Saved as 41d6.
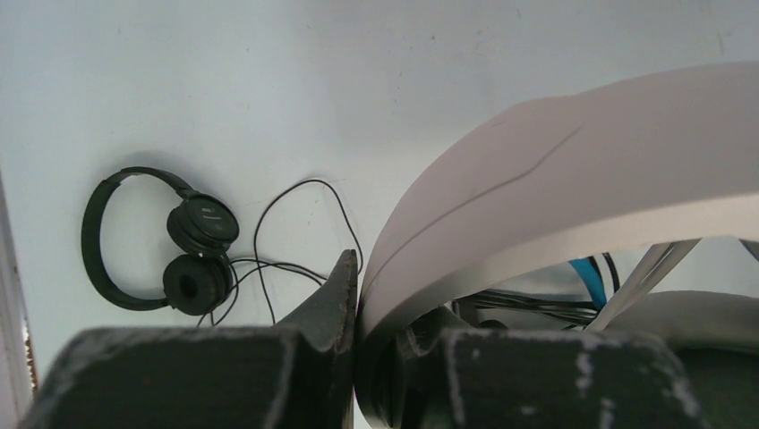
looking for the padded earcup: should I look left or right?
left
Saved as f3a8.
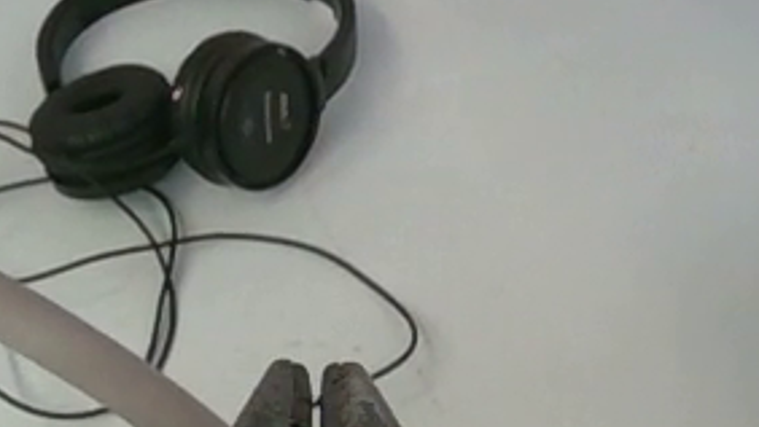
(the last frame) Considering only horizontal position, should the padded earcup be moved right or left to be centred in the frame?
right
